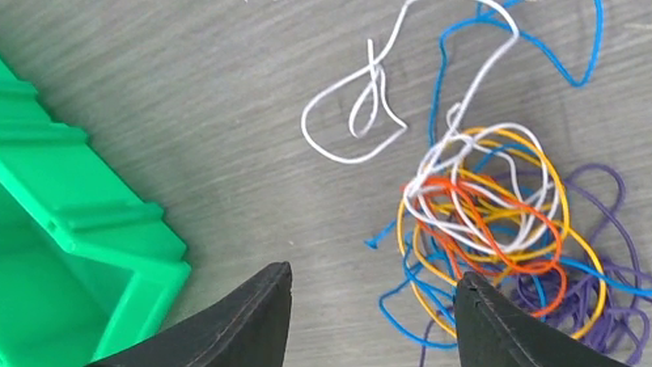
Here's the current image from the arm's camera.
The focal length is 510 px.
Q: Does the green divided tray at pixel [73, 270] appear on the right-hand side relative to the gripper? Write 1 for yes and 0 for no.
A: 0
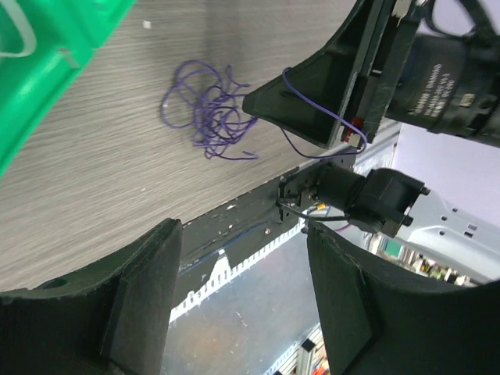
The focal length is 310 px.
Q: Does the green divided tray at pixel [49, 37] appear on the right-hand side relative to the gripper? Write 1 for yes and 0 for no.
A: 0
